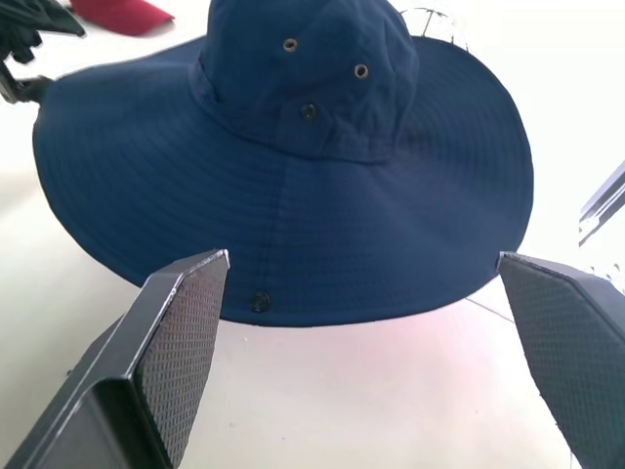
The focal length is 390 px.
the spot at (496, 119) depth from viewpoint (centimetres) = 21
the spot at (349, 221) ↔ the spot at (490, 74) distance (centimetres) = 13
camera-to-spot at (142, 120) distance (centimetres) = 18
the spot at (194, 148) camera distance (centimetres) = 18
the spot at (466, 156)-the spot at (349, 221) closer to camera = spot at (349, 221)
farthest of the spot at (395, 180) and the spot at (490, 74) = spot at (490, 74)
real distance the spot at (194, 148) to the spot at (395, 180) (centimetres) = 10
